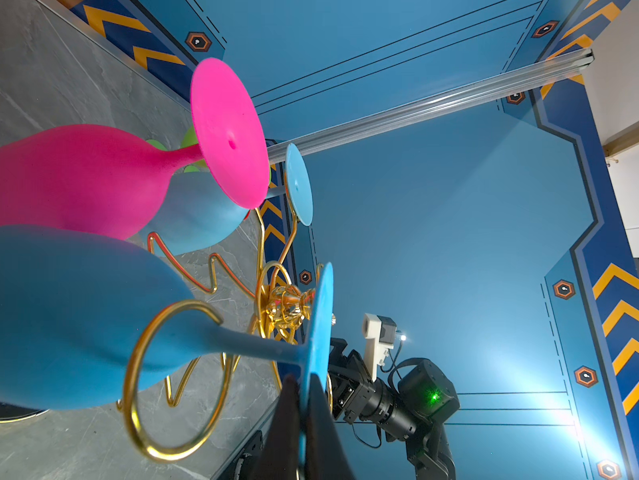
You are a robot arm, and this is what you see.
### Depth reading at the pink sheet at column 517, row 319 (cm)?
I can't find the pink sheet in this picture.

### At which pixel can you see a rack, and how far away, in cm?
column 284, row 309, 19.7 cm

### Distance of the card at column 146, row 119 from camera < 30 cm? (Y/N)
This photo doesn't show any card.

